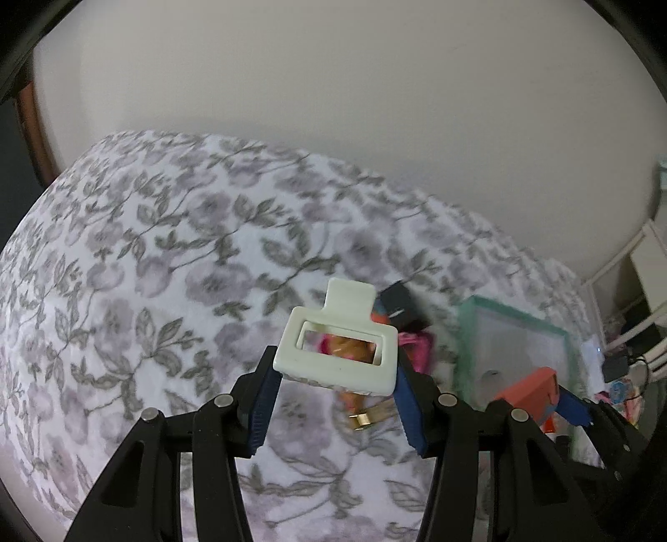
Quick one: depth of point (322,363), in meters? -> 0.104 meters
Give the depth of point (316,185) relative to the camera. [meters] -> 0.361 meters
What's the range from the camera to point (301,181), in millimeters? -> 360 millimeters
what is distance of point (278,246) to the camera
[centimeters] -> 29.1 centimeters
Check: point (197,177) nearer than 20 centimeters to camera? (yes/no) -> no
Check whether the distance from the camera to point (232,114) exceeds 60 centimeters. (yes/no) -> no
